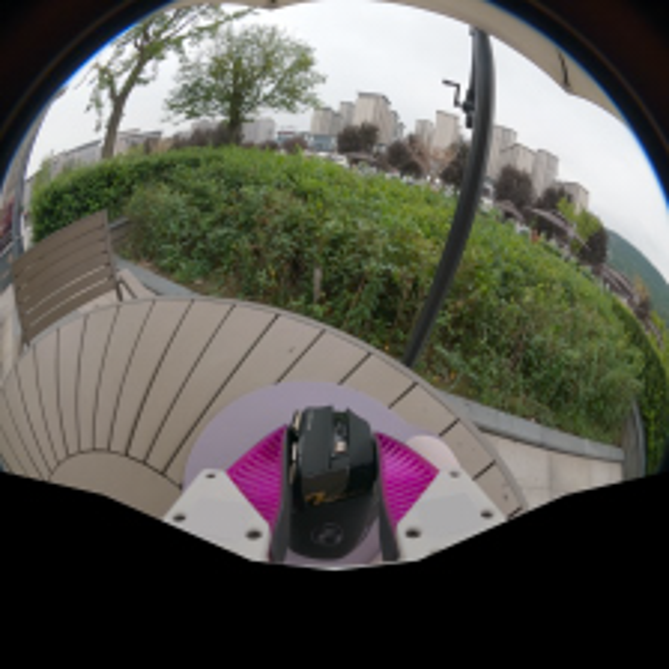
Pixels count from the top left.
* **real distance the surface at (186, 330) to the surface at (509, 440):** 159.3 cm
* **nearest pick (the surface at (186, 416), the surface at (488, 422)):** The surface at (186, 416)
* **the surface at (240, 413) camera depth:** 23.4 cm
